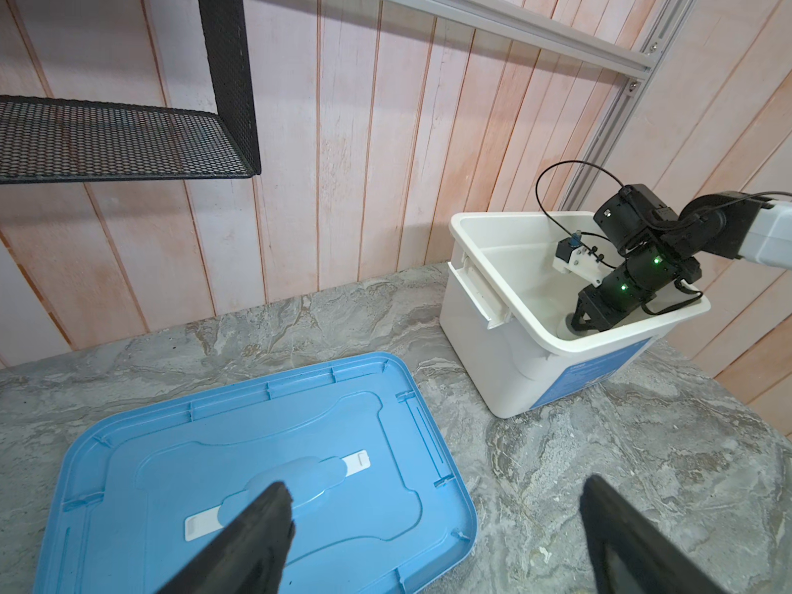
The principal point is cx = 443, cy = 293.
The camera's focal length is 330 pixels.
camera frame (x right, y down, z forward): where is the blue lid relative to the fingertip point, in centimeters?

[-12.1, 7.9, 28.5]

